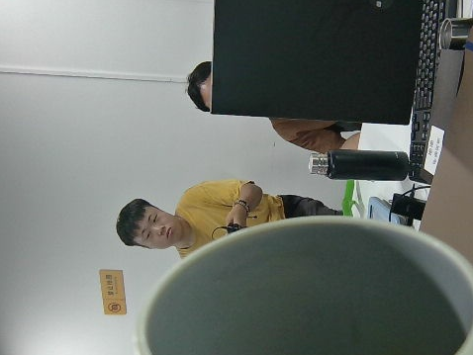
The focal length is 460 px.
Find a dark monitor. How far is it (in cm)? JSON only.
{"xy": [318, 27], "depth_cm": 67.5}
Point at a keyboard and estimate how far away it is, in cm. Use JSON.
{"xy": [438, 4], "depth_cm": 87.6}
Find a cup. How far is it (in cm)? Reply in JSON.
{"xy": [249, 328], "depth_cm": 15.5}
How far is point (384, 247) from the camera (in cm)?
14.8
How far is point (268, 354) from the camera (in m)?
0.159
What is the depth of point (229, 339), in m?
0.152
